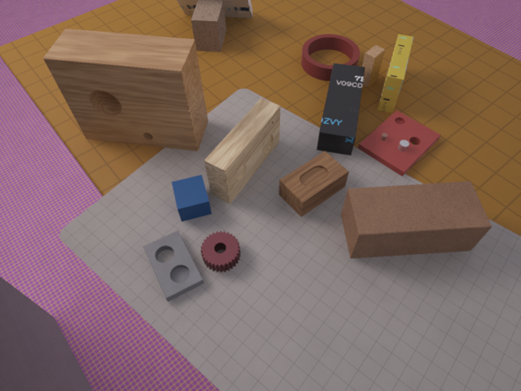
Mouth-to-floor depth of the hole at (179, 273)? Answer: approximately 7 millimeters
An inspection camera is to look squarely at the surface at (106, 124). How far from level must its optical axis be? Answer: approximately 0°
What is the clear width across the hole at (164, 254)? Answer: approximately 22 millimeters
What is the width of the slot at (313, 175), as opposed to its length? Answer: approximately 22 millimeters
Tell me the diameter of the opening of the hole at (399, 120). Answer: approximately 15 millimeters
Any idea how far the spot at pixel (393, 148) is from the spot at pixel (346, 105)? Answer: approximately 88 millimeters
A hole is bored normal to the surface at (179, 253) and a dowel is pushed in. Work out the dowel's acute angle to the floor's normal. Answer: approximately 0°
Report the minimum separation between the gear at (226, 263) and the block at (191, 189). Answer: approximately 37 millimeters
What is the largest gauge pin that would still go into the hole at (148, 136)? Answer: approximately 14 millimeters
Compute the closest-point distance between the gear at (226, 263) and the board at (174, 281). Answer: approximately 10 millimeters
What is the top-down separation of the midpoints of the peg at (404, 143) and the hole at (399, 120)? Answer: approximately 54 millimeters
